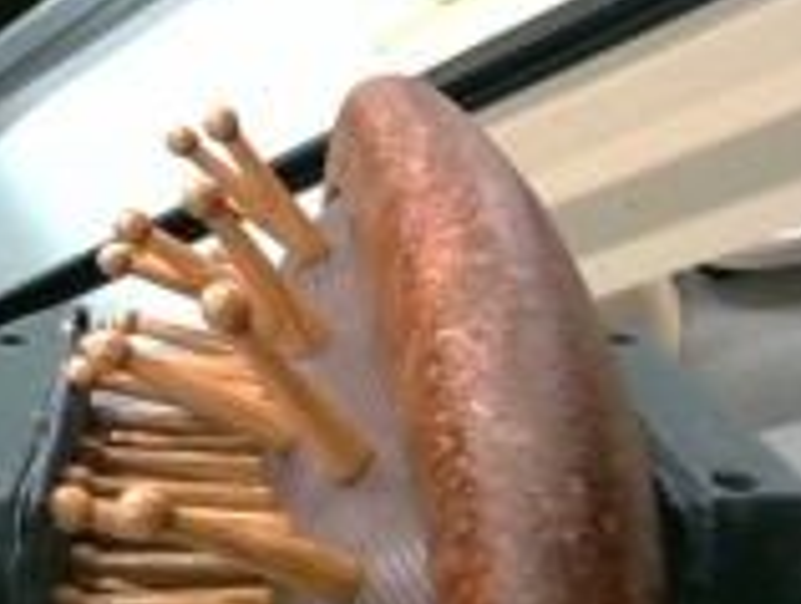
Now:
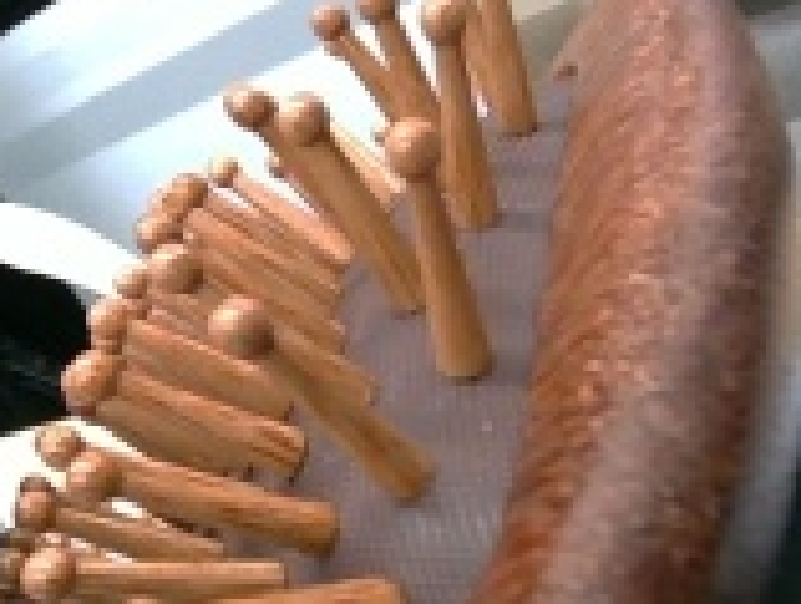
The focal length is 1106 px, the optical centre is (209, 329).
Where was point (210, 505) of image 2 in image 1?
moved
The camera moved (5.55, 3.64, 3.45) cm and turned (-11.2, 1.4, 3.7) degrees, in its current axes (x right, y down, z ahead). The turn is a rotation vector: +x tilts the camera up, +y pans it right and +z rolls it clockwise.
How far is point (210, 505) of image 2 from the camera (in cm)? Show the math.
Same point in image 1: it moved, so can't triangulate
Depth: about 6.6 cm
